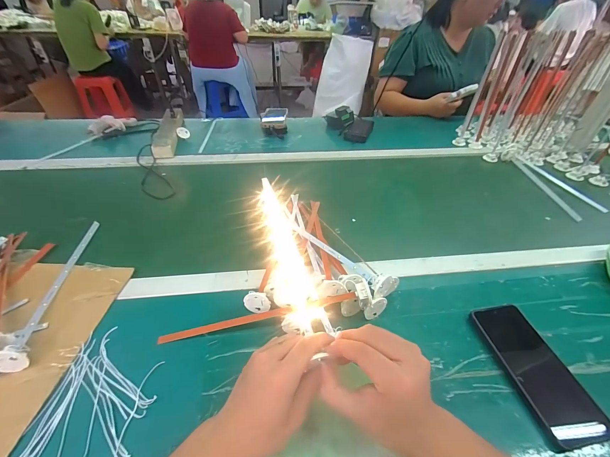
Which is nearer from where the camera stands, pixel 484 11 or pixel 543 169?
pixel 543 169

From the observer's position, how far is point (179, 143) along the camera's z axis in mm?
873

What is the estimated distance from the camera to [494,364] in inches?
14.11

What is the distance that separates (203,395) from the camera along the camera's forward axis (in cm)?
32.7

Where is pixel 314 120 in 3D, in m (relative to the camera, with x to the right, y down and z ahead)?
(0.035, -0.413, 1.042)

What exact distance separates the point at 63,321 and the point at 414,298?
1.693 feet

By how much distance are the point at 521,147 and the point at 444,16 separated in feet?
2.149

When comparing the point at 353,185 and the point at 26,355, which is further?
the point at 353,185

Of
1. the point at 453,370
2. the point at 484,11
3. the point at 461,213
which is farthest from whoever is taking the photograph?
the point at 484,11

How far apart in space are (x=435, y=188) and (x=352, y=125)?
1.340 feet

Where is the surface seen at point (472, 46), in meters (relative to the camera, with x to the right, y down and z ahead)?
(0.713, -0.777, 1.167)

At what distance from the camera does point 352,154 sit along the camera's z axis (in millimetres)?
823

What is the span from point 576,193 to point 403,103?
0.670 metres

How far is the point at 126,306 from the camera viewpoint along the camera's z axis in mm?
416

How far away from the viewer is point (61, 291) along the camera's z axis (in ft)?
1.377

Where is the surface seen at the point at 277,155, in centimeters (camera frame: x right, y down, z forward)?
(-8.3, -21.9, 81.8)

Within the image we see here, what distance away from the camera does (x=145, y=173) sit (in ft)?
2.342

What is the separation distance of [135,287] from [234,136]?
0.613 meters

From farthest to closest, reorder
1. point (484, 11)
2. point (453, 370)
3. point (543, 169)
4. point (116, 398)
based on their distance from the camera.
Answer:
1. point (484, 11)
2. point (543, 169)
3. point (453, 370)
4. point (116, 398)

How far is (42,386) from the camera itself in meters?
0.321

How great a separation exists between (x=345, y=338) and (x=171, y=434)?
0.225 meters

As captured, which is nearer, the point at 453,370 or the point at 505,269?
the point at 453,370

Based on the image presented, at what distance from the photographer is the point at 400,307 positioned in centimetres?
42.0
